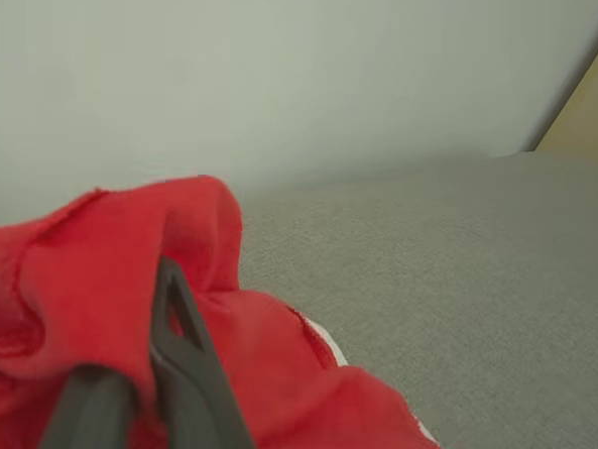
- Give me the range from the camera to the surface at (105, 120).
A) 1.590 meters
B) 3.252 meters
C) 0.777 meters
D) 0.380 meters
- D) 0.380 meters
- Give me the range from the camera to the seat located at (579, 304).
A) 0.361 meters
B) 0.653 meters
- A) 0.361 meters
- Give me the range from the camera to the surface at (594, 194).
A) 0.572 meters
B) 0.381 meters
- A) 0.572 meters
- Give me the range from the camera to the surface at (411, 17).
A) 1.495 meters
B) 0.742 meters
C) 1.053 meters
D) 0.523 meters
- D) 0.523 meters
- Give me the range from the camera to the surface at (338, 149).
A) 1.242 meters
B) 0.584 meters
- B) 0.584 meters
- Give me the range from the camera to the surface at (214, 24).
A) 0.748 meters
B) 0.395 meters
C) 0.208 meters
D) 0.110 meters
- B) 0.395 meters
